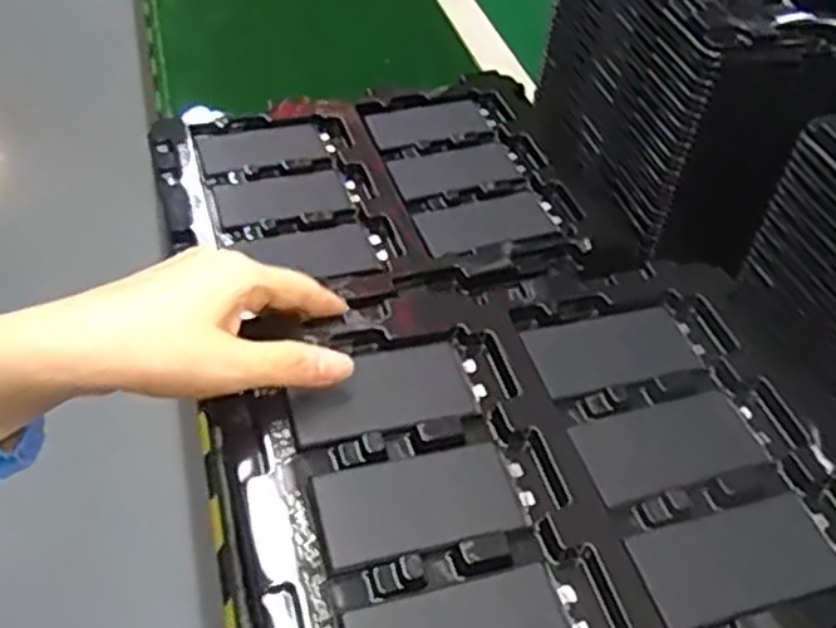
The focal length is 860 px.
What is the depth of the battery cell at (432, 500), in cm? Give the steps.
Edges: (320, 525), (511, 481)
Actual span ≈ 8.2 cm
Span in the image = √((511 − 320)² + (525 − 481)²) = 196 px
Depth = focal length × actual span / span in the image = 860 × 8.2 / 196 = 36.0 cm
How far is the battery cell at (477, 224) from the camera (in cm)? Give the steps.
Edges: (421, 238), (546, 211)
Actual span ≈ 8.1 cm
Span in the image = √((546 − 421)² + (238 − 211)²) = 128 px
Depth = focal length × actual span / span in the image = 860 × 8.1 / 128 = 54.4 cm
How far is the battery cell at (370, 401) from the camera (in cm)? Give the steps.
Edges: (290, 411), (466, 375)
Actual span ≈ 8.2 cm
Span in the image = √((466 − 290)² + (411 − 375)²) = 180 px
Depth = focal length × actual span / span in the image = 860 × 8.2 / 180 = 39.2 cm
